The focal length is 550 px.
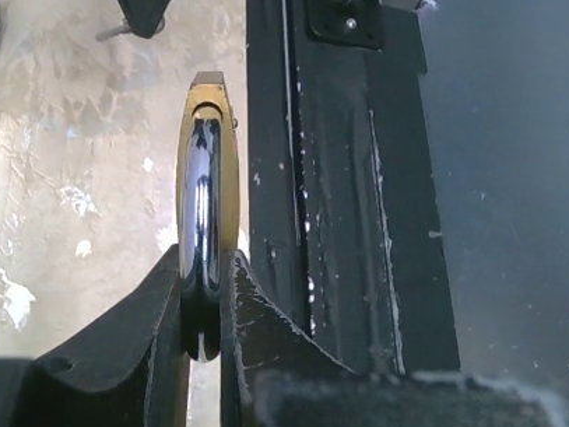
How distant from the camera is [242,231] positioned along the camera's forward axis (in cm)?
37.0

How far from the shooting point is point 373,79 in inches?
17.76

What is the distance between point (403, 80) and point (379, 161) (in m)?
0.086

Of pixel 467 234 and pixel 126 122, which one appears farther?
pixel 467 234

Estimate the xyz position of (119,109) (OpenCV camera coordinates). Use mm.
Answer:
(-113, -71, 361)

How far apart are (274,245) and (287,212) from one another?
0.091ft

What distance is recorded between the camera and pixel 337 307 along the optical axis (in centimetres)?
37.7

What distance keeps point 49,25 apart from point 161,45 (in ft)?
0.261

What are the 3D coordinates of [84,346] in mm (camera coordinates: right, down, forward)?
(-30, 20, 82)

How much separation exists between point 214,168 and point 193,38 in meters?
0.310

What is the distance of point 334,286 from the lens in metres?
0.381

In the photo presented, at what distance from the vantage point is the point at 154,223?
34.7 cm

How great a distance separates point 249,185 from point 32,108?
15.4cm

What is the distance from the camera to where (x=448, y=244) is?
426 millimetres

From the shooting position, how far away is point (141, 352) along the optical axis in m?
0.081

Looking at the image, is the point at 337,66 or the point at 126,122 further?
the point at 337,66

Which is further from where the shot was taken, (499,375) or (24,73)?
(499,375)

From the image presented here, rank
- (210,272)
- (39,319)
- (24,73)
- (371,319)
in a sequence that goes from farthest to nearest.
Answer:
1. (371,319)
2. (24,73)
3. (39,319)
4. (210,272)

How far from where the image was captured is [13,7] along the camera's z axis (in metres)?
0.352

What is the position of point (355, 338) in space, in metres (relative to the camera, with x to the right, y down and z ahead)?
(0.047, 0.082, 0.375)

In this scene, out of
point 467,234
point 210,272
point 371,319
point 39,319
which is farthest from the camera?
point 467,234

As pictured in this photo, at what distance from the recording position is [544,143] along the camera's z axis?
50.5 cm

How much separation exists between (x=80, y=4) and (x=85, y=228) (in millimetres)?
168
